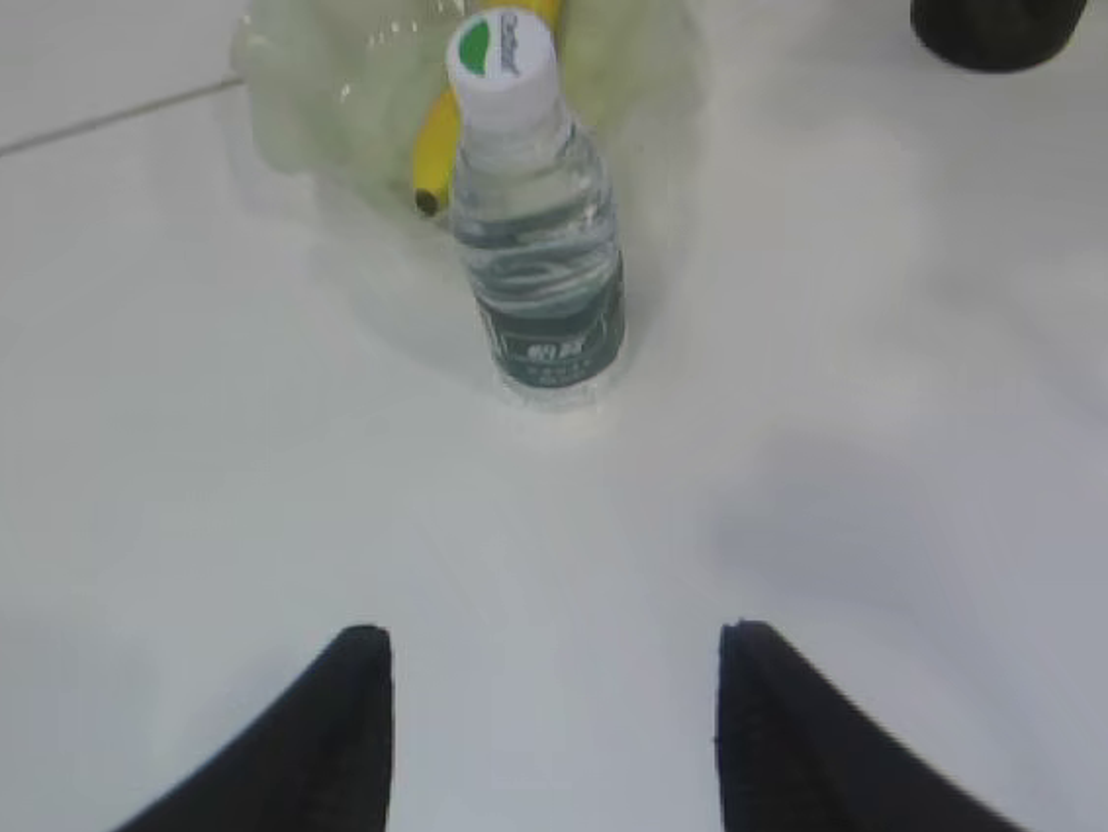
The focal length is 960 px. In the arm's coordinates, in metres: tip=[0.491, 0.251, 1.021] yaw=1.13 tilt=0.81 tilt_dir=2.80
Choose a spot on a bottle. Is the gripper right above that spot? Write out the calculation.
Bottle: at (531, 216)
Spot straight below the gripper: (611, 826)
Offset right in the image ≈ -0.018 m
Offset up in the image ≈ 0.178 m
Image right, in the arm's axes = (cos(yaw), sin(yaw)) = (cos(1.13), sin(1.13)) = (0.427, 0.904)
Image up, in the arm's axes = (-sin(yaw), cos(yaw)) = (-0.904, 0.427)
Move = offset right × image right + offset up × image up = -0.018 × (0.427, 0.904) + 0.178 × (-0.904, 0.427) = (-0.169, 0.060) m
Goal = tip + move = (0.491, 0.251) + (-0.169, 0.060) = (0.322, 0.311) m
Length of the move = √((-0.169)² + 0.060²) = 0.179 m
Lined up (within 0.02 m)? 0.179 ≥ 0.02, so no
